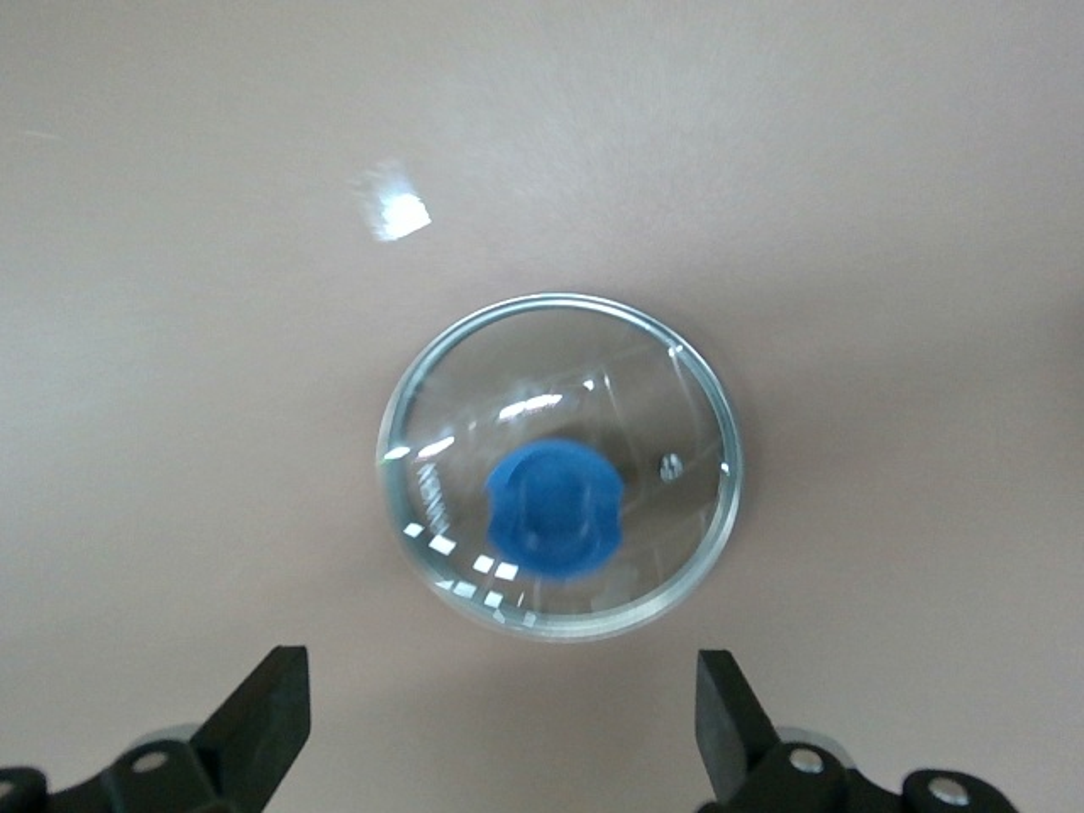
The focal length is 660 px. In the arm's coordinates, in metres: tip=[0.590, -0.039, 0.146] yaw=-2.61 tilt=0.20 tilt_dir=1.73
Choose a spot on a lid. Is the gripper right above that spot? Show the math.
Lid: pixel (559, 453)
Where the gripper would land: (541, 491)
Error right in the image ≈ 0.008 m
Error up in the image ≈ 0.016 m
Image right, in the arm's axes = (cos(yaw), sin(yaw)) = (cos(-2.61), sin(-2.61)) = (-0.862, -0.507)
Image up, in the arm's axes = (-sin(yaw), cos(yaw)) = (0.507, -0.862)
Move = error right × image right + error up × image up = 0.008 × (-0.862, -0.507) + 0.016 × (0.507, -0.862) = (0.001, -0.018) m
Goal = tip + move = (0.590, -0.039) + (0.001, -0.018) = (0.591, -0.057) m
Length of the move = √(0.001² + (-0.018)²) = 0.018 m
Lined up (within 0.02 m)? 0.018 < 0.02, so yes
